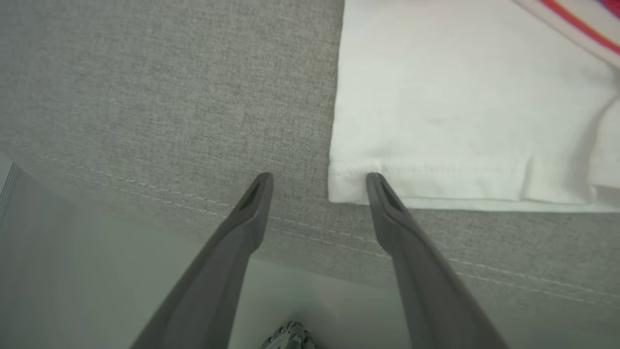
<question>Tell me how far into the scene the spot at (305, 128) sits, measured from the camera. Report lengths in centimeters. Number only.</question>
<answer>10.7</answer>
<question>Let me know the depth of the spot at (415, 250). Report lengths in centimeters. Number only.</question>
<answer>6.9</answer>
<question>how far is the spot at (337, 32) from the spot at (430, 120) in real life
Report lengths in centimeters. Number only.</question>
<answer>5.7</answer>
